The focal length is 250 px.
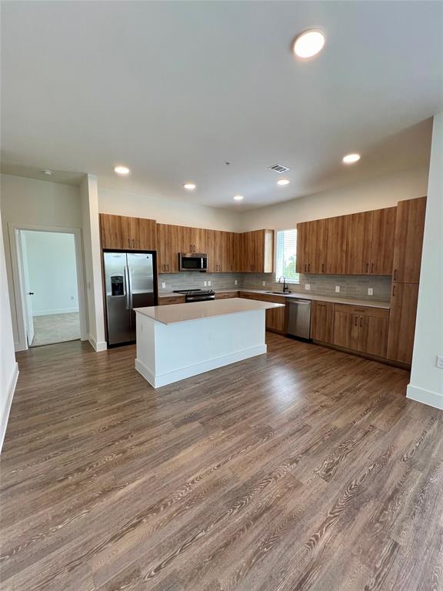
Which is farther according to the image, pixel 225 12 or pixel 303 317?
pixel 303 317

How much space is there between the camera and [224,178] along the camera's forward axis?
422cm

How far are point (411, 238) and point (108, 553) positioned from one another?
4.31m

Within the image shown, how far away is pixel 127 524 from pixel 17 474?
3.34 feet

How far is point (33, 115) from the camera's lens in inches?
97.3

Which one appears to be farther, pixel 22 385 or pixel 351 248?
pixel 351 248

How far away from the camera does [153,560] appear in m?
1.29

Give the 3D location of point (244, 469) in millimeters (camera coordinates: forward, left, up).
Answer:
(1874, -173, -1320)

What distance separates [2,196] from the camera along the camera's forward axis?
4.07m

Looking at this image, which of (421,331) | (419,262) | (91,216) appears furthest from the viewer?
(91,216)

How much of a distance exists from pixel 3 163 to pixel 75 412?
146 inches

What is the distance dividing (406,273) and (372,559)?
320cm

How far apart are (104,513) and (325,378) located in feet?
9.31

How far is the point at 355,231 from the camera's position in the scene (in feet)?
13.9

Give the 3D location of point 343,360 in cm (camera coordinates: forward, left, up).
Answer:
(399, -198, -105)

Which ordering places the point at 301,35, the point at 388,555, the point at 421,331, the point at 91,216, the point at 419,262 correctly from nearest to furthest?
the point at 388,555, the point at 301,35, the point at 421,331, the point at 419,262, the point at 91,216

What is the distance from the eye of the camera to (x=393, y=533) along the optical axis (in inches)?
56.3

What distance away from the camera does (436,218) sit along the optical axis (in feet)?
8.41

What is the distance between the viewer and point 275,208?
6.12 metres

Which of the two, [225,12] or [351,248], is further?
[351,248]

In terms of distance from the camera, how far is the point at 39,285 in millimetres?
7734

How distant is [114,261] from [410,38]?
4.46m

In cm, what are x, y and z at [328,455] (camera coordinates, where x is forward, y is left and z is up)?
(201, -87, -131)
